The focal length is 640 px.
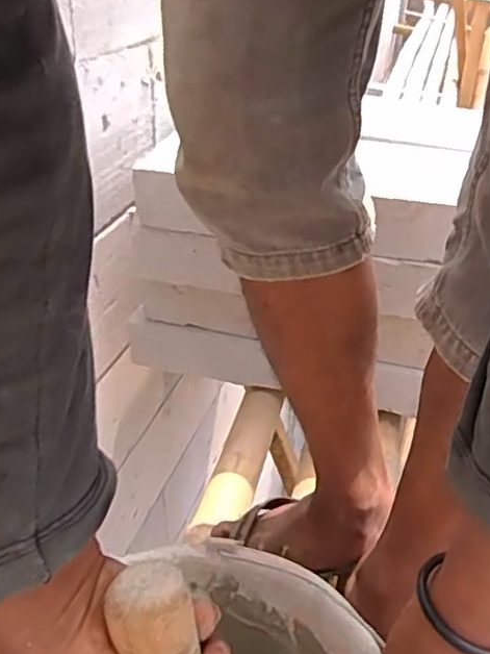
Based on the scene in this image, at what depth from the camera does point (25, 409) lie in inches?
9.66

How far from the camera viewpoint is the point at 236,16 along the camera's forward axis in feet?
1.261

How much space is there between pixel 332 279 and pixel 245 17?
0.649 ft

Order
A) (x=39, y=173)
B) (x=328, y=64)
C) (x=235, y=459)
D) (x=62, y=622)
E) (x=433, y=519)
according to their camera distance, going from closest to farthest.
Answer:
1. (x=39, y=173)
2. (x=62, y=622)
3. (x=328, y=64)
4. (x=433, y=519)
5. (x=235, y=459)

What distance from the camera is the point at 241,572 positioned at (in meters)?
0.446

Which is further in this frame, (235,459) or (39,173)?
(235,459)

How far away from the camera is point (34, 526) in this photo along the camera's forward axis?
0.819 ft

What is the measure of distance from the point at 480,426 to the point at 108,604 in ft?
0.589

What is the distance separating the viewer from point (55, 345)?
25.2 centimetres

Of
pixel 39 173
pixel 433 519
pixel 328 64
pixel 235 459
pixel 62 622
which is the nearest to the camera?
pixel 39 173

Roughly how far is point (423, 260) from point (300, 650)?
434 mm

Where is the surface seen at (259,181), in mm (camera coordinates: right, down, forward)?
(12, -97, 427)

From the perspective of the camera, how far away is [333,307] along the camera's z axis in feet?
1.659

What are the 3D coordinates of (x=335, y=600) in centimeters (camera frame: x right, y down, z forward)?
(5.9, 17.3, 39.8)

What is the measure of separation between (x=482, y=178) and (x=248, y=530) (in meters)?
0.409

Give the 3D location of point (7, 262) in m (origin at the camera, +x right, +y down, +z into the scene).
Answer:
(-0.079, -0.022, 0.233)

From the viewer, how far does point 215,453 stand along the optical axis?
1574 millimetres

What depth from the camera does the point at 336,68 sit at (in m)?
0.414

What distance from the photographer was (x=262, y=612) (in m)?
0.447

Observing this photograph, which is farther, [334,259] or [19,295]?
[334,259]

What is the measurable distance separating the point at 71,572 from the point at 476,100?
8.546ft

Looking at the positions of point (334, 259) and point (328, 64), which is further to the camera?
point (334, 259)
